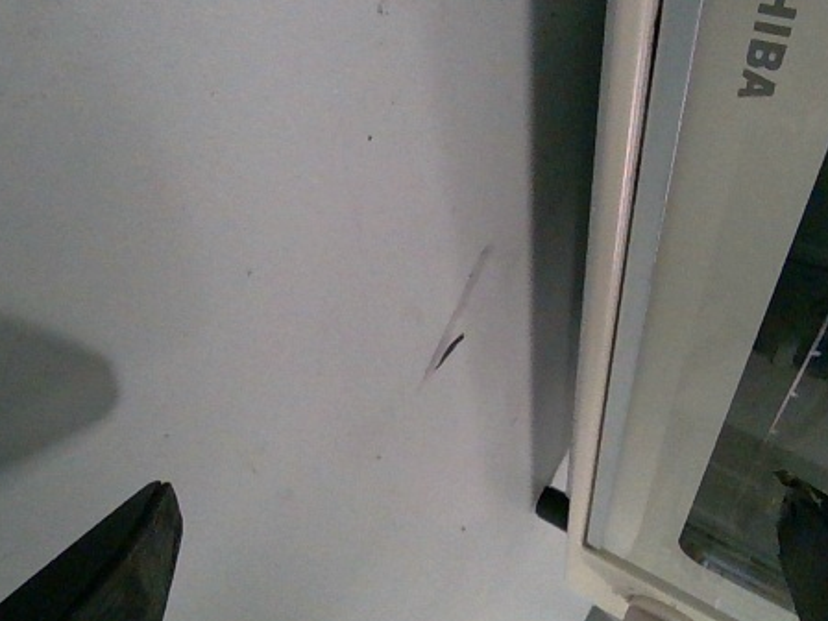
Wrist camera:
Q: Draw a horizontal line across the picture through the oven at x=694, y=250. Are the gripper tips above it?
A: no
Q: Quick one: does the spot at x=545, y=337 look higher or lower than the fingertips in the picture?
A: higher
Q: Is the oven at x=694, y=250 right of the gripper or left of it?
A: right
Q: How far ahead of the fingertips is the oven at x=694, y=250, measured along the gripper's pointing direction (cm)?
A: 7.6cm
